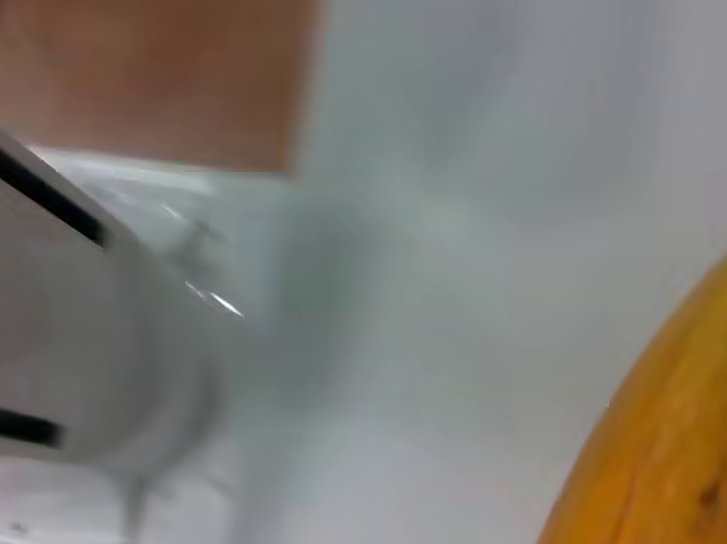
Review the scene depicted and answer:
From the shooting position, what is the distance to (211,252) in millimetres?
238

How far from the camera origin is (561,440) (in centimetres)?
21.8

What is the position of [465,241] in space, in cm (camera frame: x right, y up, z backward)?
(2.7, 0.8, -23.2)

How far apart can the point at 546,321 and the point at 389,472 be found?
55 mm

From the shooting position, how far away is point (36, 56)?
0.258 meters

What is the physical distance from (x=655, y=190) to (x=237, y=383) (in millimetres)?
117

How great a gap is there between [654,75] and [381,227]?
80 mm

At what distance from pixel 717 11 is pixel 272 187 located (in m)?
0.125

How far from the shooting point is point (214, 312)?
23.4 centimetres

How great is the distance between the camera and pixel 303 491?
222mm

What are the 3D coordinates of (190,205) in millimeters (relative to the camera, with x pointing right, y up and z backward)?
(-47, 18, -242)

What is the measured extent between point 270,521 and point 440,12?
143 millimetres

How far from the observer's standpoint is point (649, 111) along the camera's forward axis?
0.770 feet

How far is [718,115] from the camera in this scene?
233 mm

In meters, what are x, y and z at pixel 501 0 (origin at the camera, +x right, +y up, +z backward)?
(0.037, 0.073, -0.245)

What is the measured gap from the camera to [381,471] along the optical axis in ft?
0.726

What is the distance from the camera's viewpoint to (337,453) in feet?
0.734

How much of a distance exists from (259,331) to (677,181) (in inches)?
4.46
